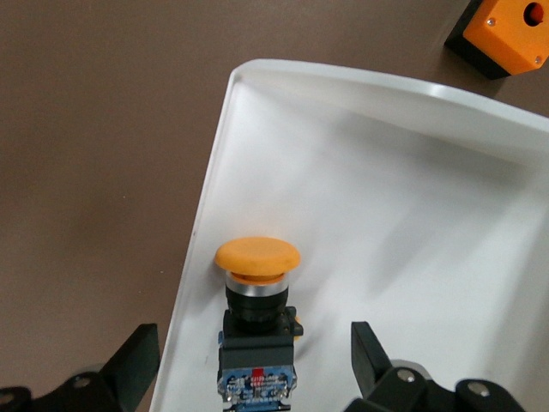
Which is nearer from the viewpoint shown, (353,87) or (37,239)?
(353,87)

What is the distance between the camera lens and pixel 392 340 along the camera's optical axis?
7.51 inches

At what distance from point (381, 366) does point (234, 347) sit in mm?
67

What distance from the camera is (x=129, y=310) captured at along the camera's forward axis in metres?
0.39

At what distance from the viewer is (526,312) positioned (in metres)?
0.19

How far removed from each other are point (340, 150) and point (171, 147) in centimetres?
24.9

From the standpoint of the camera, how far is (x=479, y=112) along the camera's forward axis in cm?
11.6

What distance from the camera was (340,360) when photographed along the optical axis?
0.622ft

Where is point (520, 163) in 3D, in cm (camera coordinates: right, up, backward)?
(12.8, 2.3, -17.2)

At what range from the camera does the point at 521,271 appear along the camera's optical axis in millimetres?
187

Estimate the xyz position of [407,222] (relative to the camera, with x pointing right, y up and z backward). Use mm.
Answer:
(70, -8, -176)

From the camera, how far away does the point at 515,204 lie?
7.07 inches

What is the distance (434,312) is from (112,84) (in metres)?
0.36

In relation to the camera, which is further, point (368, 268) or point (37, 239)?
point (37, 239)

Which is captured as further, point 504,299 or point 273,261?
point 504,299

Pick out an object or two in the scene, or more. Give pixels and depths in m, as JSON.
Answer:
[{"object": "button", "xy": [256, 293], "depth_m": 0.143}]

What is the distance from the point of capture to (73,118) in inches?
13.65

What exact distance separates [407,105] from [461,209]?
80mm
